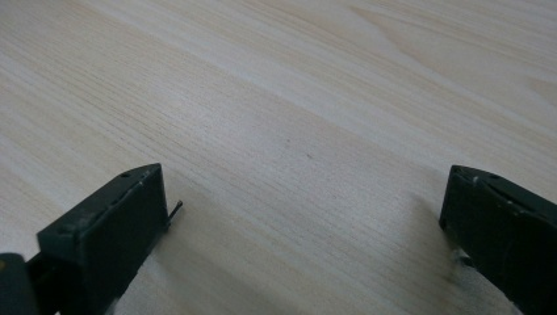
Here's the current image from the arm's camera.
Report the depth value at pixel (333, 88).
12.6 centimetres from the camera.
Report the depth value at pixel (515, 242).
6.2 centimetres from the camera.
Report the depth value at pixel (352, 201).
10.3 centimetres from the camera.
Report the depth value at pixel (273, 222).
10.0 centimetres from the camera.
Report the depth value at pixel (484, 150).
11.2 centimetres from the camera.
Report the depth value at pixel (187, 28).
14.3 centimetres from the camera.
